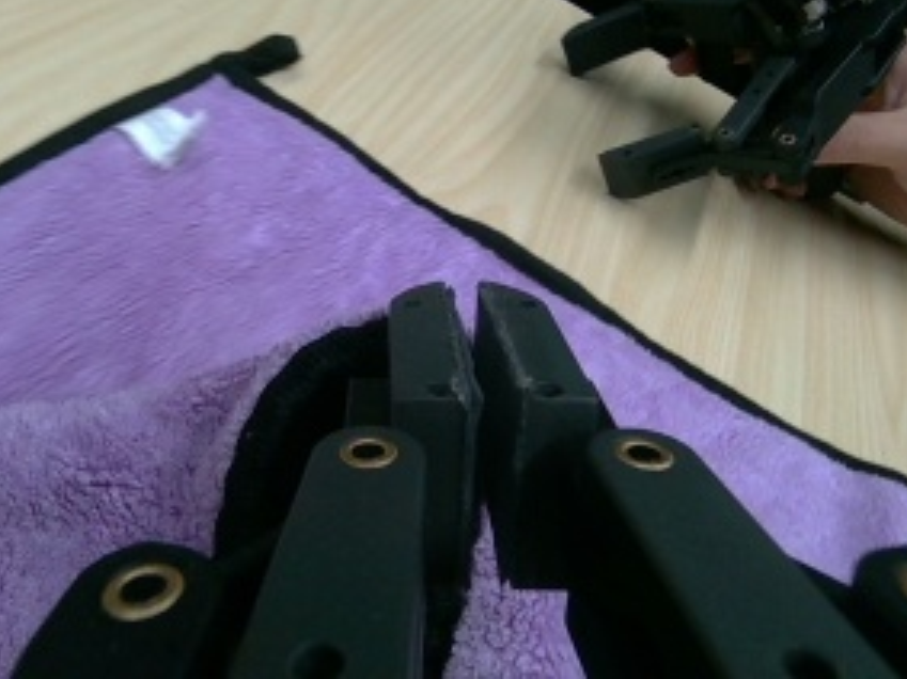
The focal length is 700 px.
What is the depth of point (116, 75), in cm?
24.2
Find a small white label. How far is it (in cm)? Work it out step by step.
Pixel: (161, 136)
Edge pixels: (150, 110), (187, 146)
Size in the image = √((187 - 150)² + (146 - 110)²) = 52 px
Real size ≈ 1.7 cm
Distance from the camera = focal length · real size / size in the image = 700 · 1.7 / 52 = 22.9 cm
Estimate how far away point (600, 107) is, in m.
0.35
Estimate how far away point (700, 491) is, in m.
0.07
